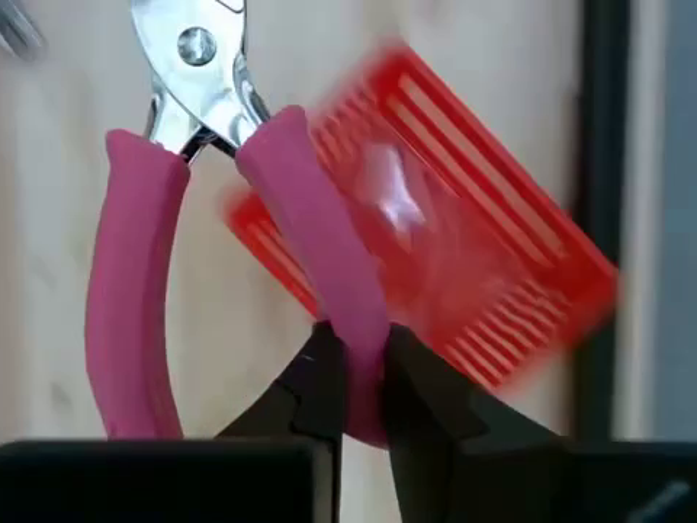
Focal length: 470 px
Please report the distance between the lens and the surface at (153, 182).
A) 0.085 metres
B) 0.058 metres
A) 0.085 metres

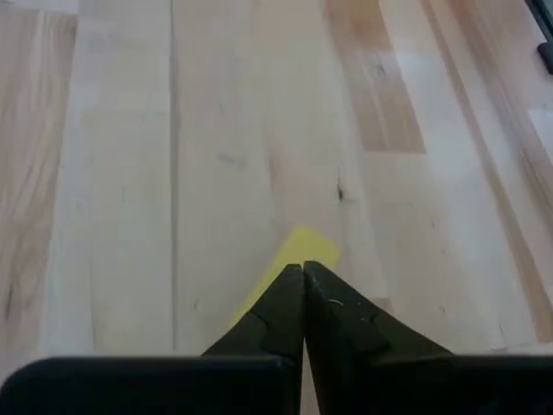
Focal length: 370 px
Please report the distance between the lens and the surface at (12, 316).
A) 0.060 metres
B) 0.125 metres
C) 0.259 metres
B) 0.125 metres

